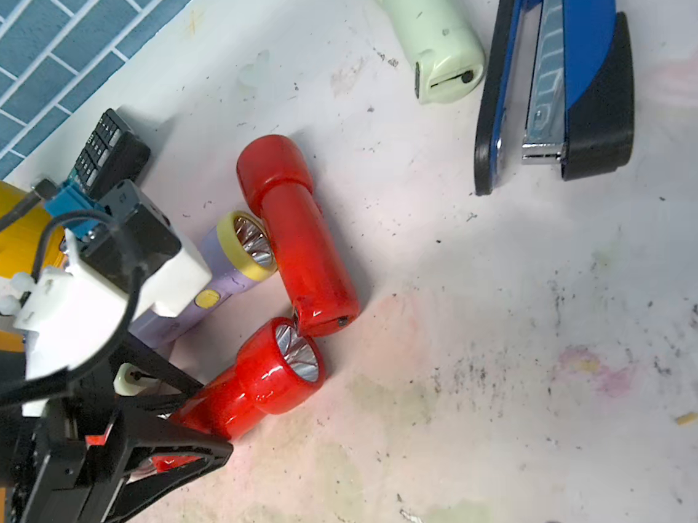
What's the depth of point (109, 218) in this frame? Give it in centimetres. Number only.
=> 16.1
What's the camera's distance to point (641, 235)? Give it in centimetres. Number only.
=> 19.2
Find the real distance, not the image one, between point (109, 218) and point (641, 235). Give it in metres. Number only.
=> 0.224
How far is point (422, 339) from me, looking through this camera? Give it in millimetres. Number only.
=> 222
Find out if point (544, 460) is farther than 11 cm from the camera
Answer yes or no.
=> yes
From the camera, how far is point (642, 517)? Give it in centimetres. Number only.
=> 15.9
